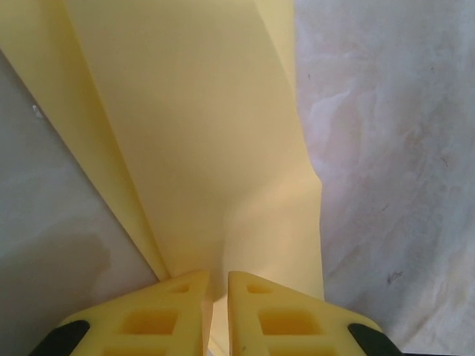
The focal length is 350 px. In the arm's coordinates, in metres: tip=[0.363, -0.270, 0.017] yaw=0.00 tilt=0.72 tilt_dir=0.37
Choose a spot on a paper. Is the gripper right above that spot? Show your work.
Paper: at (192, 73)
Where the gripper would land: (217, 285)
Offset right in the image: about -0.008 m
Offset up in the image: about 0.055 m
Image right, in the arm's axes = (cos(yaw), sin(yaw)) = (cos(0.00), sin(0.00)) = (1.000, 0.000)
Image up, in the arm's axes = (-sin(yaw), cos(yaw)) = (0.000, 1.000)
Move = offset right * image right + offset up * image up = -0.008 * (1.000, 0.000) + 0.055 * (0.000, 1.000) = (-0.008, 0.055) m
New position = tip + move = (0.363, -0.270) + (-0.008, 0.055) = (0.355, -0.215) m
Length of the move = sqrt((-0.008)^2 + 0.055^2) = 0.056 m
Lined up (within 0.02 m)? 0.056 >= 0.02, so no
